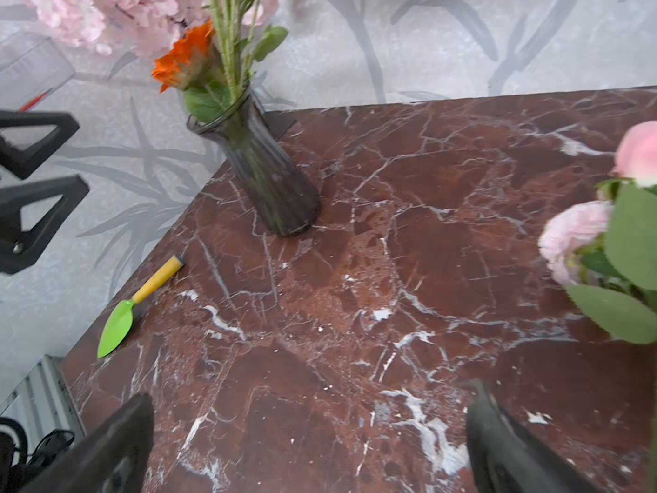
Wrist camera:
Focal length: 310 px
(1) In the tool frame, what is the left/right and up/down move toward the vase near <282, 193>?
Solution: Left by 0.041 metres; down by 0.076 metres.
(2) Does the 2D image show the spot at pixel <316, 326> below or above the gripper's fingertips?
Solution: Above.
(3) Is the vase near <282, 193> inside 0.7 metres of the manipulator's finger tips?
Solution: Yep.
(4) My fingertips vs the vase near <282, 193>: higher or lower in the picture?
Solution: Lower.
